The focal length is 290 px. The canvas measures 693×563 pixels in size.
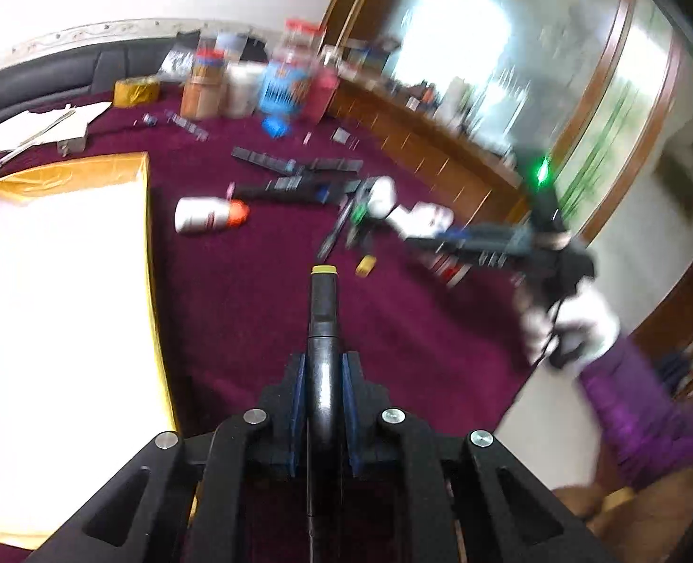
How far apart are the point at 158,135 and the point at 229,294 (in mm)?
339

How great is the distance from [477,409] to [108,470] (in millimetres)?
286

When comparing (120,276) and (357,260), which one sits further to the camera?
(357,260)

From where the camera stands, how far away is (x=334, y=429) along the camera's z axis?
0.096 metres

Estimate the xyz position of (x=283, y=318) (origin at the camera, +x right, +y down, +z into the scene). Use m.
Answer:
(-0.048, 0.028, 0.219)

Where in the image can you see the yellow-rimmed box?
(143, 240)

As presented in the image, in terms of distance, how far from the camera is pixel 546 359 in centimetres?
24.1

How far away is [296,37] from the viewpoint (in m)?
0.413

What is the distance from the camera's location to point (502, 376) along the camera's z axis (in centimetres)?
27.6

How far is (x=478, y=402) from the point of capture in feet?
0.778

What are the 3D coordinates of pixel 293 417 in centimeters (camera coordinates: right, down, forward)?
(-1.5, 4.1, 7.9)

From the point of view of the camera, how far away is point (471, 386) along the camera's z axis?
9.77 inches

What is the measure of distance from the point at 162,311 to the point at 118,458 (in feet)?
0.356

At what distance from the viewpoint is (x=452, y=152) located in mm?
980

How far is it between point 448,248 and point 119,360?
0.275m

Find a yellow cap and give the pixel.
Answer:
[324, 270]

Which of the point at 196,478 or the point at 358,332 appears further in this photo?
the point at 358,332

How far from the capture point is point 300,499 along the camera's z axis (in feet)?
0.430

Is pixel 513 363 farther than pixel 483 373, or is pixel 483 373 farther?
pixel 513 363
